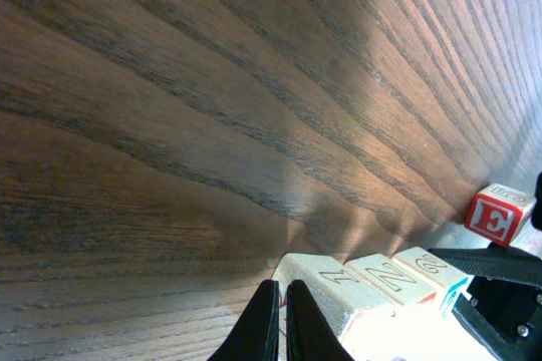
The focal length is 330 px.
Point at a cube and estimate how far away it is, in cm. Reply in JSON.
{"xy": [502, 206], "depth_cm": 21.4}
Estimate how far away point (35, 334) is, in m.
0.067
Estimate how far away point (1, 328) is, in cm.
6.3
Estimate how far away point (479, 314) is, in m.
0.186
